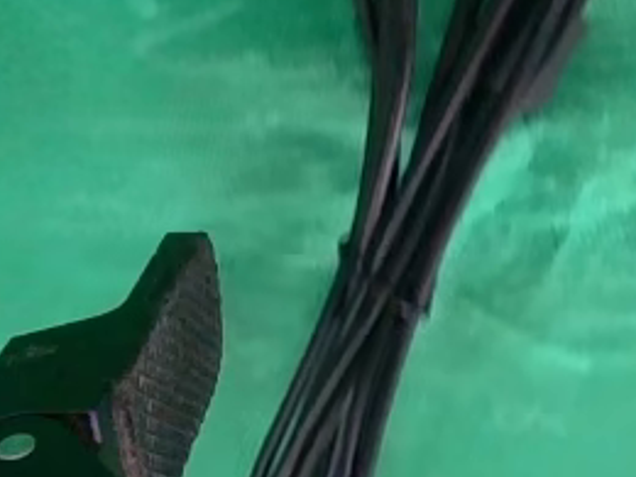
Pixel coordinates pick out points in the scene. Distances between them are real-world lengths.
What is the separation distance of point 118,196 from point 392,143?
5.0 centimetres

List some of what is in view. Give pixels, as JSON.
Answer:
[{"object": "thin black cable", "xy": [431, 155]}]

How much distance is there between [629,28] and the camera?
18.2 cm

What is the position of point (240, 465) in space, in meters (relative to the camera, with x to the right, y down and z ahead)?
(-0.014, 0.045, 0.218)

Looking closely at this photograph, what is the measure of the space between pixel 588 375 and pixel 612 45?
67 mm

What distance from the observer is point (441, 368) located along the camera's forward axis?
209mm

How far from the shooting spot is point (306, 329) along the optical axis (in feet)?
0.675

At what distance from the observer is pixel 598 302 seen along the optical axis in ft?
0.666

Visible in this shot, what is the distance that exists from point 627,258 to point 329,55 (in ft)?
0.225

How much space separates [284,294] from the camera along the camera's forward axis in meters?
0.203

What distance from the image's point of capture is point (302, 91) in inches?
7.40

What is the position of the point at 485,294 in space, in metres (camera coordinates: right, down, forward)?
(0.032, 0.011, 0.203)

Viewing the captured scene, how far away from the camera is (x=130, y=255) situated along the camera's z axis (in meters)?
0.201

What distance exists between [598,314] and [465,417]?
34 millimetres

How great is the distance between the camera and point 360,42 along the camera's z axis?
18.4cm
